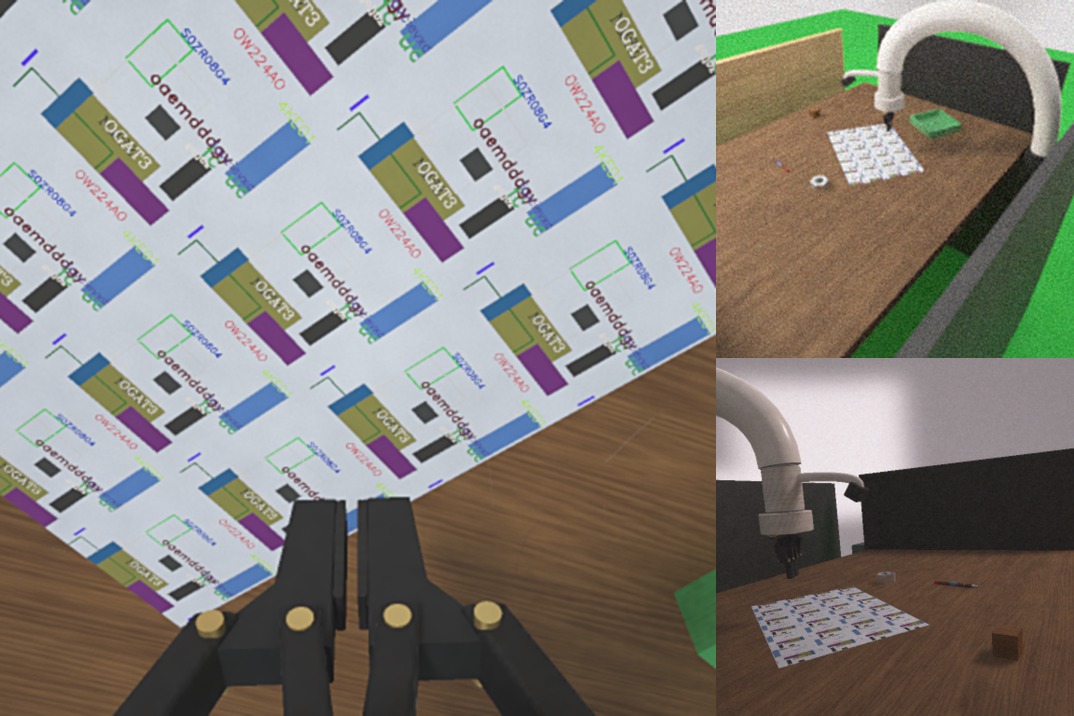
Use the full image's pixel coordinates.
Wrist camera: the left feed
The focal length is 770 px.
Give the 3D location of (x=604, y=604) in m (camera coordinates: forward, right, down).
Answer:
(0.276, 0.089, 0.089)

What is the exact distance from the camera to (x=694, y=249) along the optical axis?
20.0 centimetres

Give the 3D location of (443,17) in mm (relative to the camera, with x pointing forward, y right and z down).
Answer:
(172, 19, -76)

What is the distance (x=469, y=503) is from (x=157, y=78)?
6.18 inches

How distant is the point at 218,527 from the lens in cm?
26.0

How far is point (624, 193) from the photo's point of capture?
19.3cm

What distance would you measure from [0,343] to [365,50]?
0.132 m

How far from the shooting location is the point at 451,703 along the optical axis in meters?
0.310

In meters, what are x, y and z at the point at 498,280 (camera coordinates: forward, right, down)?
(0.207, 0.038, -0.021)

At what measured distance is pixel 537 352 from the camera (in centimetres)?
21.9

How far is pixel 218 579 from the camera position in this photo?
0.274 metres

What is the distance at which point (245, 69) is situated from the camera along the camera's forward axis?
0.591ft

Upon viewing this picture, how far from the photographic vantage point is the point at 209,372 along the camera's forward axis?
22.6 cm

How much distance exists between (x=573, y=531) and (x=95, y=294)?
169 mm

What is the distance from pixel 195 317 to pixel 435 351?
0.068 metres

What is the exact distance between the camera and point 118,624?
290 millimetres
